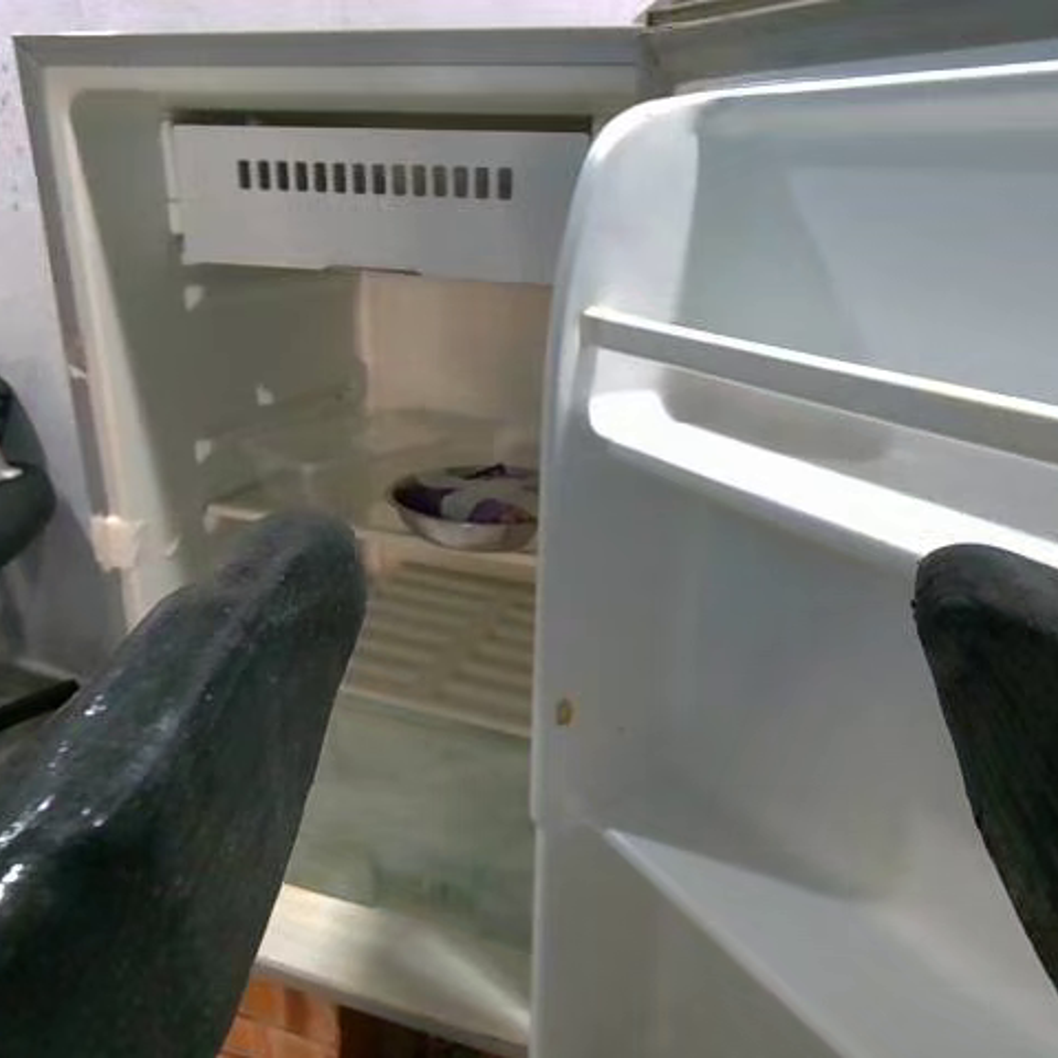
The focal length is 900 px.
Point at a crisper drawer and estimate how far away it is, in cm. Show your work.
Position in the image: (466, 203)
Edges: (373, 266), (379, 128)
Apparent span = sqrt((379 - 373)^2 + (266 - 128)^2) = 138 px
True span ≈ 9.2 cm
Depth = focal length * true span / apparent span = 900 * 9.2 / 138 = 60.0 cm
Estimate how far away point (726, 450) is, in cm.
34.0
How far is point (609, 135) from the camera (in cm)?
36.4
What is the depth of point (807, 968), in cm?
37.6
